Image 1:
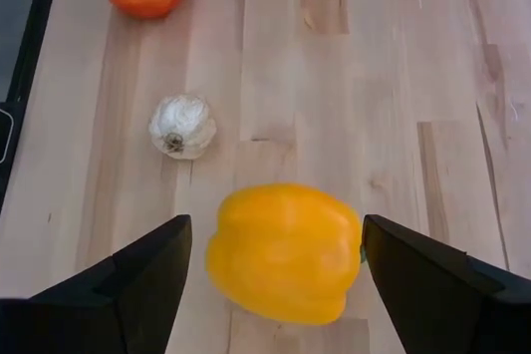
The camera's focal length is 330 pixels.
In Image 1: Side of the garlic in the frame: left.
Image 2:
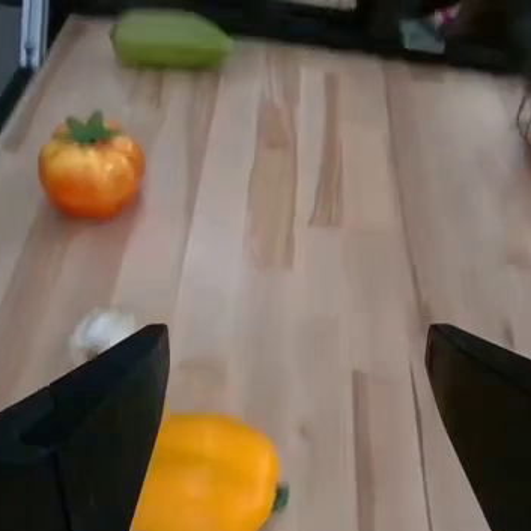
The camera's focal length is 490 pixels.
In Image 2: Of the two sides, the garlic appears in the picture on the left.
